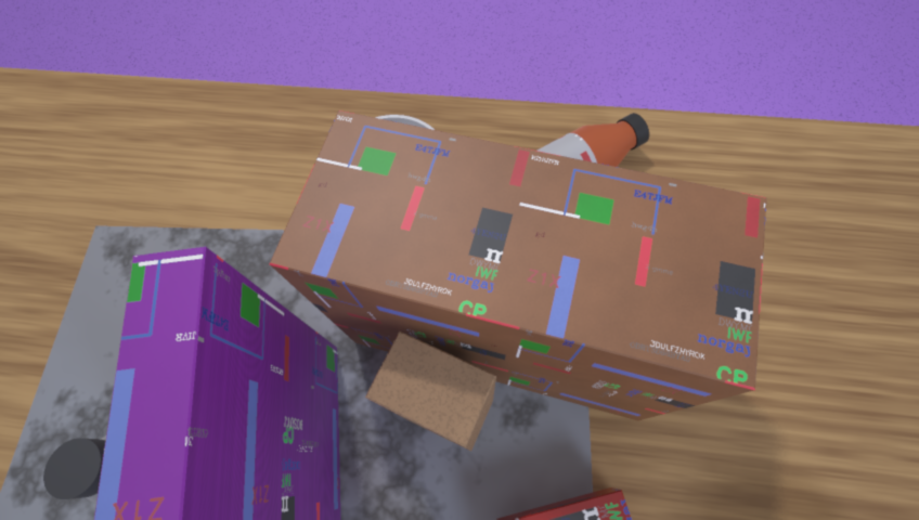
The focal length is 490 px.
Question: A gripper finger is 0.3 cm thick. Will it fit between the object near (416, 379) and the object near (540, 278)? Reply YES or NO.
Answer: YES

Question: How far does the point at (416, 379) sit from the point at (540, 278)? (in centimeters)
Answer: 9.3

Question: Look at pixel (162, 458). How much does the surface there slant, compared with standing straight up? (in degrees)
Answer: 90

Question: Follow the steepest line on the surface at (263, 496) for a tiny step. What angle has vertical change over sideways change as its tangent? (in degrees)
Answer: 90

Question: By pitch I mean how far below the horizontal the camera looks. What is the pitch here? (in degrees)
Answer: 68

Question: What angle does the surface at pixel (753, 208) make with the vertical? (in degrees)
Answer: 90

